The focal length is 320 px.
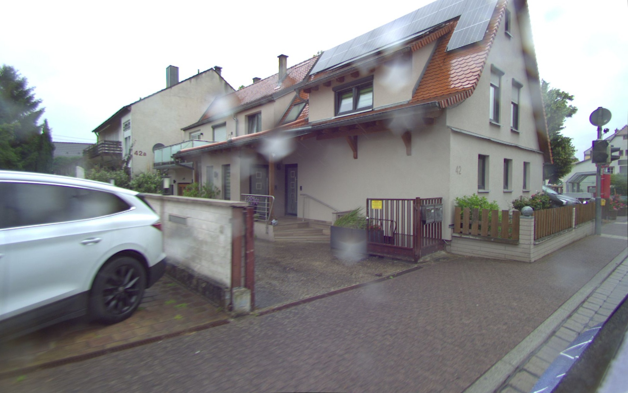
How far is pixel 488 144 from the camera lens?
358 inches

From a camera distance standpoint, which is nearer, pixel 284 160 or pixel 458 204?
pixel 458 204

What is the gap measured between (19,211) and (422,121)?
7314mm

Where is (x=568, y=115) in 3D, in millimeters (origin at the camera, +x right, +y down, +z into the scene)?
(17866, -5134, 22414)

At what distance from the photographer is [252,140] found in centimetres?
990

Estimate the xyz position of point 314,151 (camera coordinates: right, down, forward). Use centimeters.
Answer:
(16, -138, 1124)

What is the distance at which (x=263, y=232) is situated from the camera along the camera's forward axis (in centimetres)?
1056

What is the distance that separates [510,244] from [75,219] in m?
7.51

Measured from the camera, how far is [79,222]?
3.33 metres

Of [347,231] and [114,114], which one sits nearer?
[347,231]

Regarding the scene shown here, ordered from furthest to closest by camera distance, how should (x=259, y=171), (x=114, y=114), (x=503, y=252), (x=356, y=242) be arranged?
(x=114, y=114)
(x=259, y=171)
(x=356, y=242)
(x=503, y=252)

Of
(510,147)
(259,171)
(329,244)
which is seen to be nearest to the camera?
(329,244)

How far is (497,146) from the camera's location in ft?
31.2

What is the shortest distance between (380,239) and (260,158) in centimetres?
593

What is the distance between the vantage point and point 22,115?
1504 inches

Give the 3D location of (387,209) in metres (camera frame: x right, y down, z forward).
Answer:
(1.81, 0.37, 7.60)

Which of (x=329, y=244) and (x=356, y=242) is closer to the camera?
(x=356, y=242)

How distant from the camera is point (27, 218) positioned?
2864 mm

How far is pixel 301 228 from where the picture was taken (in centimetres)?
1084

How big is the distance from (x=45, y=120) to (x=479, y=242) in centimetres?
4932

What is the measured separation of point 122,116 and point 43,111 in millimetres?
25202

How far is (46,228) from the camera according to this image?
3.01 metres

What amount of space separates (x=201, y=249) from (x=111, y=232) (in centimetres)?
927
